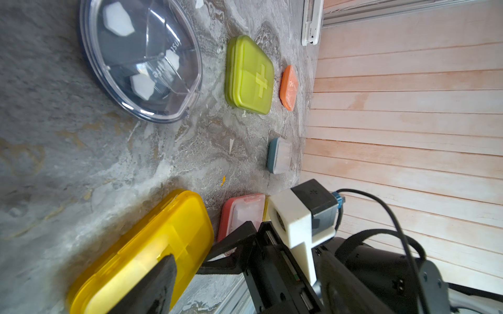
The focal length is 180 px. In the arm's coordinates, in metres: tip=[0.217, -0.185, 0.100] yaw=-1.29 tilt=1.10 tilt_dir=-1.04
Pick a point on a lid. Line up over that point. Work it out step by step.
Lid: pixel (140, 45)
Going straight down, the gripper lands at: (164, 225)
Gap right in the picture ≈ 0.003 m
Gap up in the picture ≈ 0.109 m
Picture right, in the arm's axes = (cos(yaw), sin(yaw)) = (cos(-1.29), sin(-1.29)) = (0.277, -0.961)
Picture up, in the arm's axes = (-sin(yaw), cos(yaw)) = (0.961, 0.277)
Move = gap right × picture right + gap up × picture up = 0.003 × (0.277, -0.961) + 0.109 × (0.961, 0.277) = (0.106, 0.027) m
Target = tip + move = (0.217, -0.185) + (0.106, 0.027) = (0.323, -0.158) m
Length of the move = √(0.106² + 0.027²) = 0.109 m
Already lined up (within 0.02 m)? 0.109 ≥ 0.02, so no
